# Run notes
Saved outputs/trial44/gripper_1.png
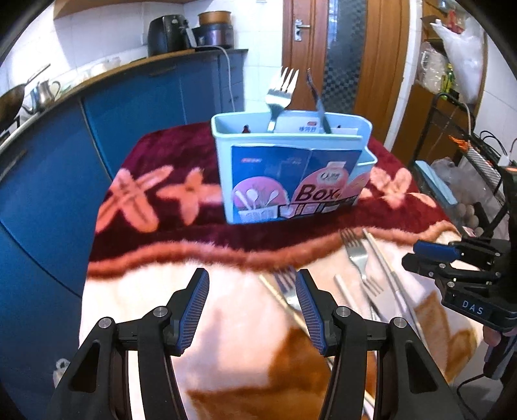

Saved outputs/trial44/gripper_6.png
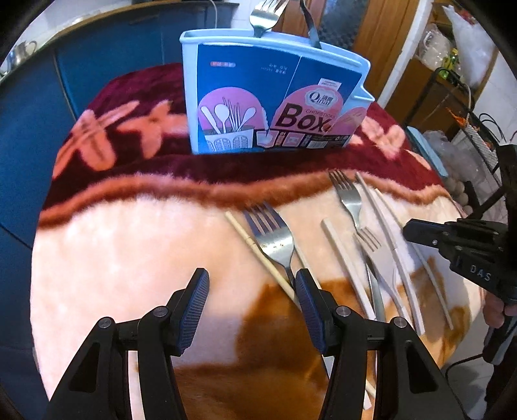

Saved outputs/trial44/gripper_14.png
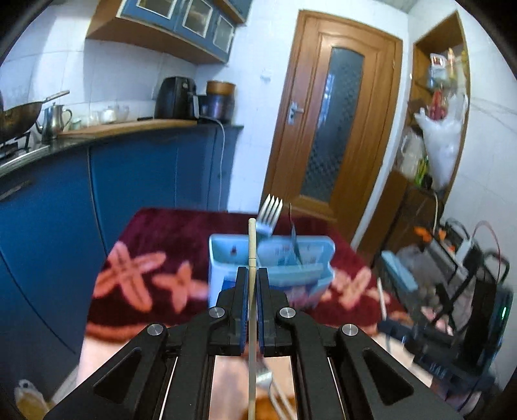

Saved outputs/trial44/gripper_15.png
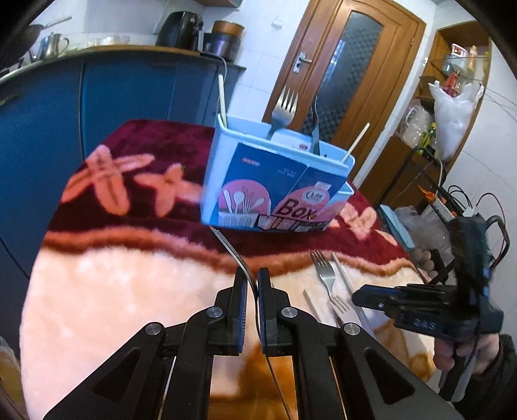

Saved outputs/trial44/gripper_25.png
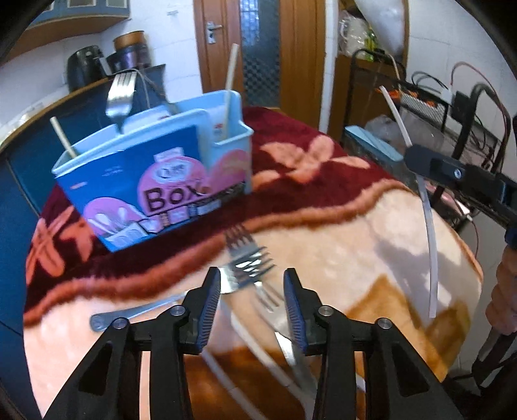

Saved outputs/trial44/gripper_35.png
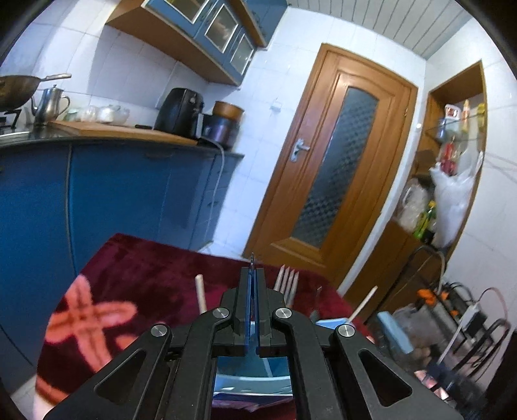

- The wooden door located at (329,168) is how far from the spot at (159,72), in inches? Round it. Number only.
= 52
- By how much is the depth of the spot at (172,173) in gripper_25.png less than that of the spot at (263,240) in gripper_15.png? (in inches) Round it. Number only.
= 3
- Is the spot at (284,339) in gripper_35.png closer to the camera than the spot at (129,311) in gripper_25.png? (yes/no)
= yes
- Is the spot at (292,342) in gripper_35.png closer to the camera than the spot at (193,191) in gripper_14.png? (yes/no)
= yes
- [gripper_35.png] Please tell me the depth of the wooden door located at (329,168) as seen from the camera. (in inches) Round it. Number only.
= 53
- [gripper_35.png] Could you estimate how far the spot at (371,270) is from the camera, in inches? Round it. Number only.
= 46
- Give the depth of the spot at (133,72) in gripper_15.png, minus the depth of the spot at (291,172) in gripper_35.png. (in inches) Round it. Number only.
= -38
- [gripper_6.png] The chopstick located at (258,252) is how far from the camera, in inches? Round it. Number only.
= 5
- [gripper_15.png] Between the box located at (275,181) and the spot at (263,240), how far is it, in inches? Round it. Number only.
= 3
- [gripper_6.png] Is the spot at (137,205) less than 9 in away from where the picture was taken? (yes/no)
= yes
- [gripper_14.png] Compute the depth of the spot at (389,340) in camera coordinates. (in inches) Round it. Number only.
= 10
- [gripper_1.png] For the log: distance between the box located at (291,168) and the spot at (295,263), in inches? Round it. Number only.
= 4
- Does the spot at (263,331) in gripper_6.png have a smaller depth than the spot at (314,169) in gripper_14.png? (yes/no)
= yes
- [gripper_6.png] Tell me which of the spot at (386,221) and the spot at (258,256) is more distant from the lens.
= spot at (386,221)
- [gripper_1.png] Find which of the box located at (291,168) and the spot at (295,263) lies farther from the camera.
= spot at (295,263)
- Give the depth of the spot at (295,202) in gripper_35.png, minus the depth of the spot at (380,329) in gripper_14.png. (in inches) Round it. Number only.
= 51
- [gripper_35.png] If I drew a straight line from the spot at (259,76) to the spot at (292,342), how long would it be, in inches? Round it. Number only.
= 66
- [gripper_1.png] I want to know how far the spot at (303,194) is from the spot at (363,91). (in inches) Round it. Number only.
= 56
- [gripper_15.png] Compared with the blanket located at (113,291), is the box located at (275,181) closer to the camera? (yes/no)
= no
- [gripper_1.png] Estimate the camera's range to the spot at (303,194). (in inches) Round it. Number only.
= 8
